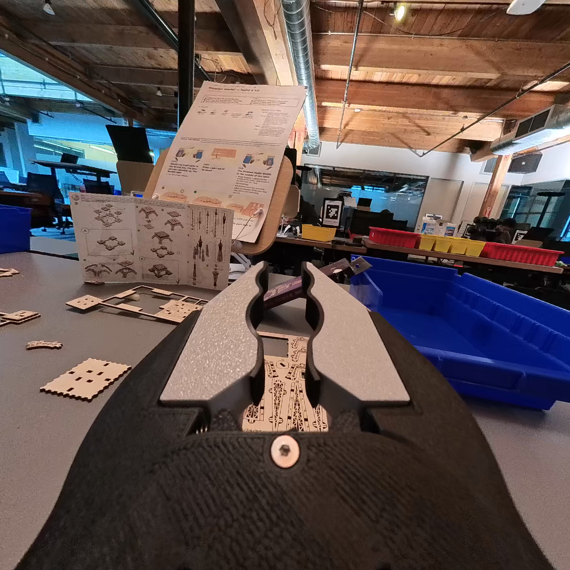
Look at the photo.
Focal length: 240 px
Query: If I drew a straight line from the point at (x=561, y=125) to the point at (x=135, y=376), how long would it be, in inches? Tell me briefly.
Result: The 3D distance between the point at (x=561, y=125) and the point at (x=135, y=376) comes to 230.5 inches.
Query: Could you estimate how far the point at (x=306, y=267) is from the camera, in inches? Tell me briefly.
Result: The point at (x=306, y=267) appears at a camera distance of 4.9 inches.
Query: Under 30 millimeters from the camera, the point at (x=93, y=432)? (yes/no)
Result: no
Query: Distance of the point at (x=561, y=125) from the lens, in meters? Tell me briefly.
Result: The point at (x=561, y=125) has a depth from the camera of 3.509 meters.
